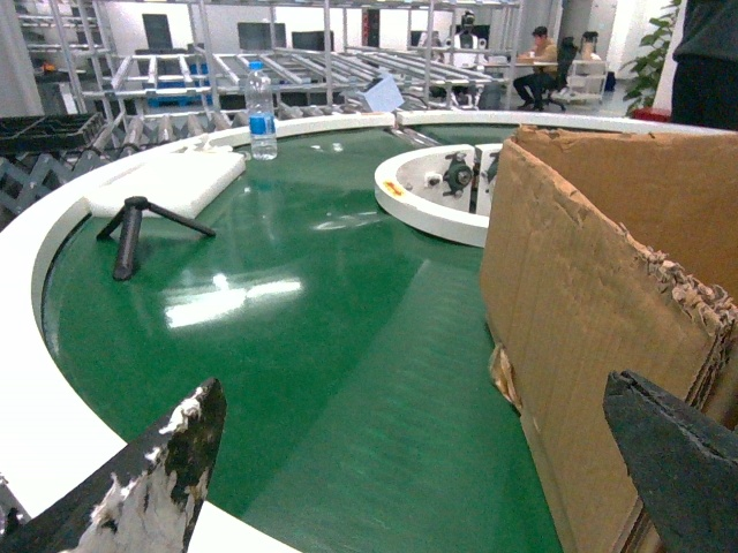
Given the gripper's current pointing direction, how far ahead of the fingertips is the dark green conveyor at (313, 334)? A rough figure will do.

~33 cm

Which direction and how far sideways to align the fingertips with the dark green conveyor at (313, 334)? A rough figure will do.

Left 8 cm

